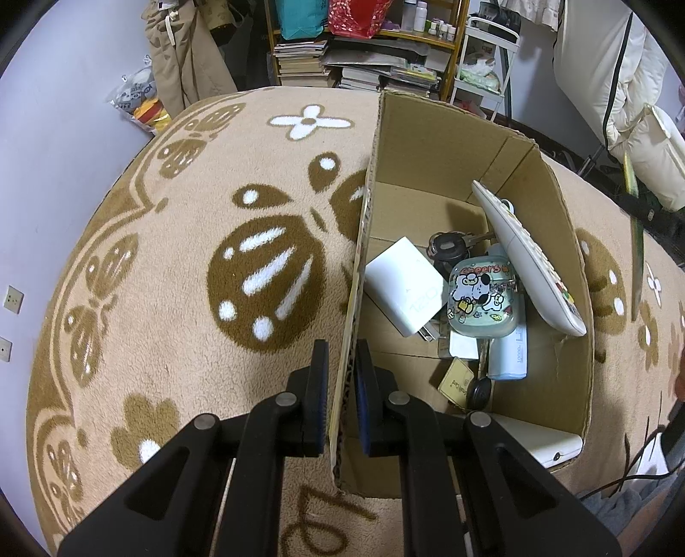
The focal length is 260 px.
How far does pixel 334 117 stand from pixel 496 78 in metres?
0.866

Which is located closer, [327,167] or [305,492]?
[305,492]

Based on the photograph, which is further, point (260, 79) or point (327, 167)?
point (260, 79)

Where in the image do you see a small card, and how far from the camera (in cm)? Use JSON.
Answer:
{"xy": [456, 386], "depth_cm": 17.4}

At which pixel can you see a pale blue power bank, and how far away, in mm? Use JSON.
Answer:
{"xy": [510, 358], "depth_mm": 152}

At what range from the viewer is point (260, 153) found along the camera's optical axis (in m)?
0.283

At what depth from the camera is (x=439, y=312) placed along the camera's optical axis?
7.67 inches

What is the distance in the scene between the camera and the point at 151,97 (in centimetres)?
64.1

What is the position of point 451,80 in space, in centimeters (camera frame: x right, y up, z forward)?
(41.0, 72.6, 69.6)

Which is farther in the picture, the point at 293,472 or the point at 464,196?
the point at 464,196

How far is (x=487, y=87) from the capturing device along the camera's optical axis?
644mm

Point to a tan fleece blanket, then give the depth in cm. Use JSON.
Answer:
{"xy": [180, 266], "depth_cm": 22.3}

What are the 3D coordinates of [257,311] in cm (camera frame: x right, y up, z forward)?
(-6.6, -2.5, 20.6)

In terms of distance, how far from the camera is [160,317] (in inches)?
8.03

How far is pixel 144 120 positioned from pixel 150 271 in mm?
973

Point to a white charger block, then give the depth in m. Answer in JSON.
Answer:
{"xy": [403, 285], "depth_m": 0.189}

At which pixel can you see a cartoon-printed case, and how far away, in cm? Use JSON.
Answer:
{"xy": [482, 300], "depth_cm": 15.5}

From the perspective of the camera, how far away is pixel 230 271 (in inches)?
8.61

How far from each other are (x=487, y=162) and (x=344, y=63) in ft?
2.932

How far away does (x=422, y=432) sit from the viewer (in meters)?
0.062

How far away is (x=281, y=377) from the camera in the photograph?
0.189 m

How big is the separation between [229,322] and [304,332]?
0.207 feet

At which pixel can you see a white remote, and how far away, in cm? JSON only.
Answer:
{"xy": [520, 253], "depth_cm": 13.1}
